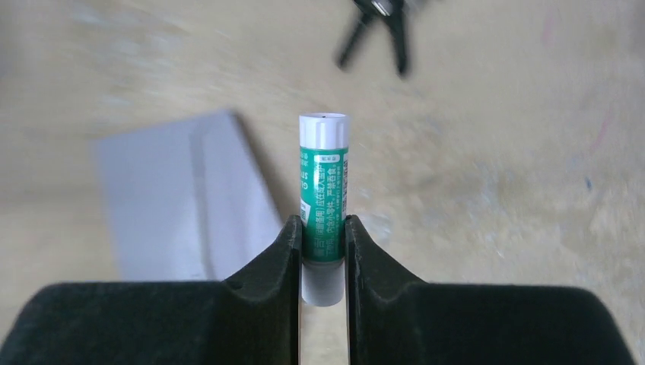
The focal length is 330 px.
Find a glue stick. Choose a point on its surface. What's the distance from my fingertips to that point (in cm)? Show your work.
Where the fingertips would meet: pixel (324, 245), depth ≈ 14.8 cm
Glue stick: pixel (323, 125), depth ≈ 11.6 cm
Forward = object depth − fingertip depth = 11.6 − 14.8 = -3.2 cm
Right of the fingertips ≈ 0.0 cm
Down from the fingertips ≈ -4.8 cm
Distance = √(forward² + right² + down²) = √((-3.2)² + 0.0² + (-4.8)²) = 5.8 cm
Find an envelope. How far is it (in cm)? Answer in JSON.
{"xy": [193, 218], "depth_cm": 25.5}
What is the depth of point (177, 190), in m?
0.257
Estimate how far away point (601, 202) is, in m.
0.211
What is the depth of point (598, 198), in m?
0.211
